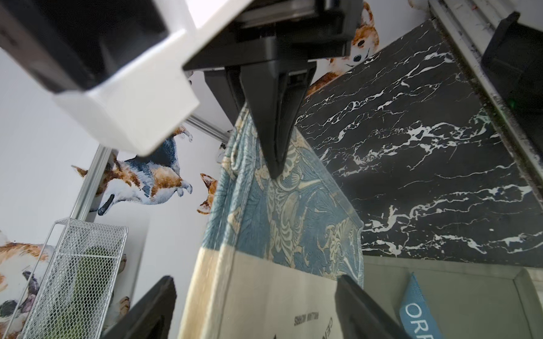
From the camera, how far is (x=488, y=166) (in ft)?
1.13

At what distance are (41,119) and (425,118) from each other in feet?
2.85

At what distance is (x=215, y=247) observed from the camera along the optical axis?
9.4 cm

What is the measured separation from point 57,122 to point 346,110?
0.74m

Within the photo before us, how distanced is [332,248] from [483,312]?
0.704 feet

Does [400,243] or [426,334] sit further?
[400,243]

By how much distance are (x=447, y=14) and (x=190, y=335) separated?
2.203 feet

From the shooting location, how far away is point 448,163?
1.236ft

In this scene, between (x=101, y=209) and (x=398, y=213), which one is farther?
(x=101, y=209)

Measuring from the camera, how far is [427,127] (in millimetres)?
416

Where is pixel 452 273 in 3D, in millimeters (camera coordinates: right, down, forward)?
(241, 131, 294)

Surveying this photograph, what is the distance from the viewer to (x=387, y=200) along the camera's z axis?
16.50 inches

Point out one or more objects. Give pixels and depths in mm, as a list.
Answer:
- canvas bag (275,239): 130 mm

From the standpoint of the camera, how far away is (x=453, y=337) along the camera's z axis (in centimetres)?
27.2

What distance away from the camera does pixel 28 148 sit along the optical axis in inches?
17.12

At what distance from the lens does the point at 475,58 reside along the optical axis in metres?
0.40

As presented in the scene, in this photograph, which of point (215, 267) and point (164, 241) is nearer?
point (215, 267)

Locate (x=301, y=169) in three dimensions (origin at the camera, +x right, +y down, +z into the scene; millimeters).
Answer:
(24, 0, 173)
